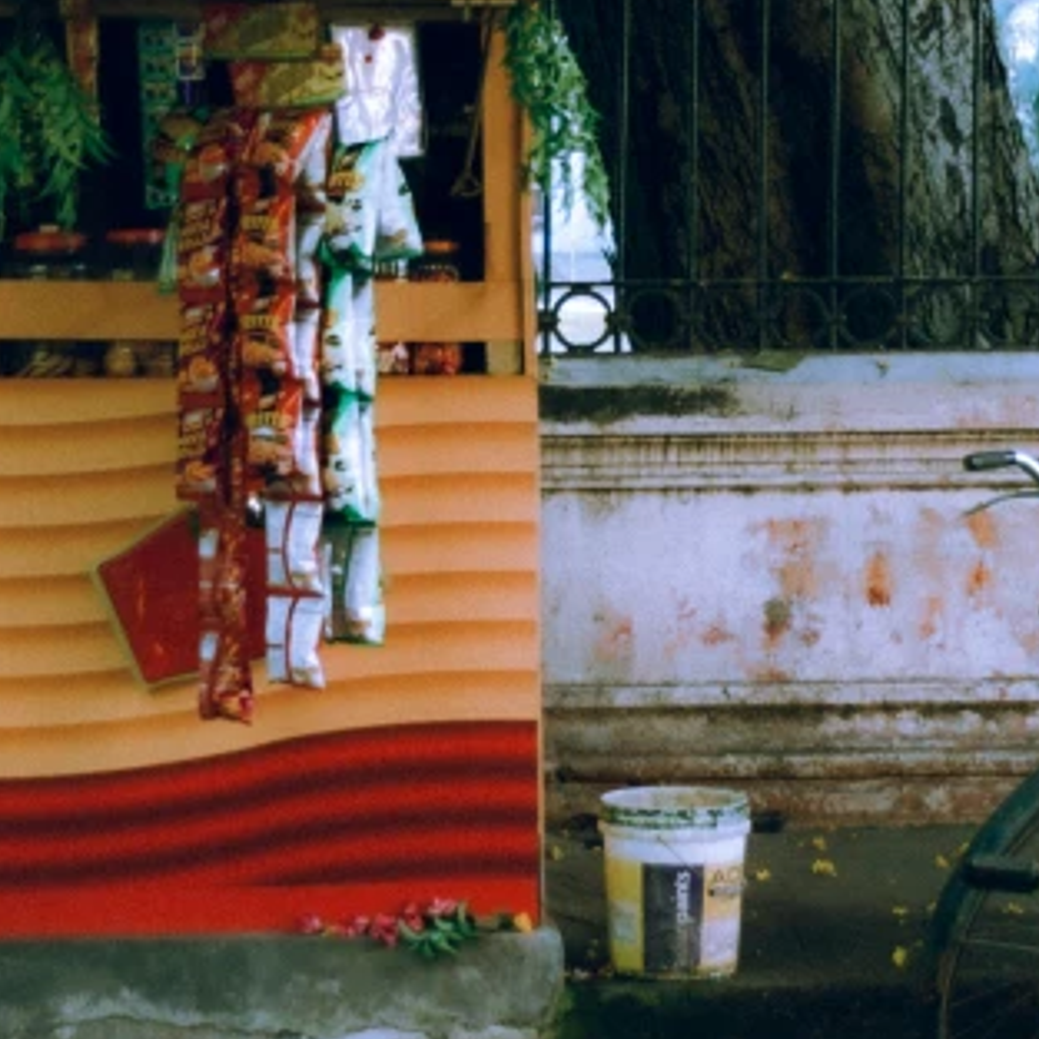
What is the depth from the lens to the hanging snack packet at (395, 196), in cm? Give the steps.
Edges: (390, 144), (394, 264)
Actual size across the line of sight ≈ 24.0 cm
Apparent size = √((394 − 390)² + (264 − 144)²) = 120 px
Focal length ≈ 2720 px
Distance from the camera = focal length × actual size ÷ apparent size = 2720 × 24.0 ÷ 120 = 544.0 cm
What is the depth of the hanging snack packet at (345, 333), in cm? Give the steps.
Edges: (349, 271), (348, 392)
Actual size across the line of sight ≈ 23.7 cm
Apparent size = √((349 − 348)² + (392 − 271)²) = 121 px
Distance from the camera = focal length × actual size ÷ apparent size = 2720 × 23.7 ÷ 121 = 532.8 cm
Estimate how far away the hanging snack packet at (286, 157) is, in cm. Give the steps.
Edges: (240, 151), (327, 150)
Actual size across the line of sight ≈ 16.9 cm
Apparent size = √((327 − 240)² + (151 − 150)²) = 87 px
Distance from the camera = focal length × actual size ÷ apparent size = 2720 × 16.9 ÷ 87 = 528.4 cm
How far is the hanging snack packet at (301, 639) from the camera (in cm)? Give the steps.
Edges: (298, 592), (294, 686)
Actual size across the line of sight ≈ 18.6 cm
Apparent size = √((298 − 294)² + (686 − 592)²) = 94 px
Distance from the camera = focal length × actual size ÷ apparent size = 2720 × 18.6 ÷ 94 = 538.2 cm
